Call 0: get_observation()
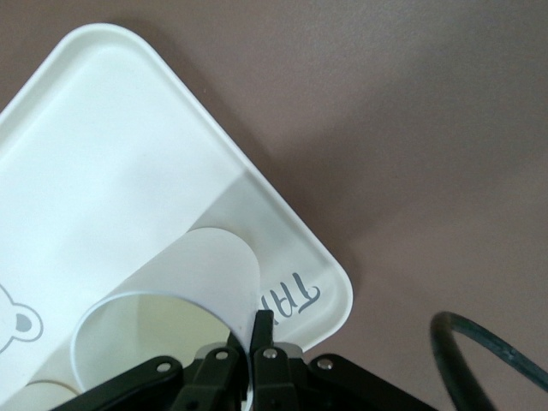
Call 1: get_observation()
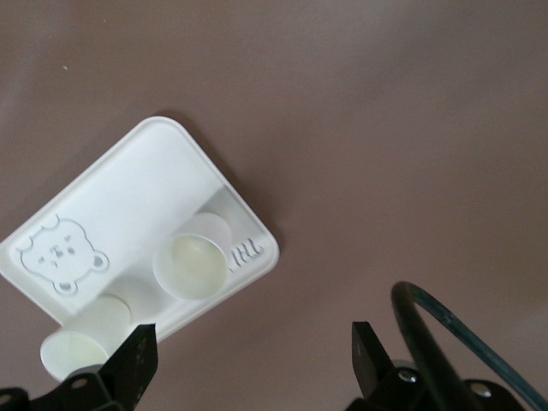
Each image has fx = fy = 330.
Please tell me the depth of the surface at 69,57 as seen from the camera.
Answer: roughly 33.2cm
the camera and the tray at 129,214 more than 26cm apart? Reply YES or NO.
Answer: YES
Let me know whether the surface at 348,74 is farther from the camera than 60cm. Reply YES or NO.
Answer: NO
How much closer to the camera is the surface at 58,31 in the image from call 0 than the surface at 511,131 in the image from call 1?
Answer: 17.5cm
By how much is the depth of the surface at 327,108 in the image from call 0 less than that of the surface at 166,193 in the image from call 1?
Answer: 19.6cm
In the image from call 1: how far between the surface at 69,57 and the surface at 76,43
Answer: roughly 1.6cm
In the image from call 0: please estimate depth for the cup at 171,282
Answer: roughly 12.4cm
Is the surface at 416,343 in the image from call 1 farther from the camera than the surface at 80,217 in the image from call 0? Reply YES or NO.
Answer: NO
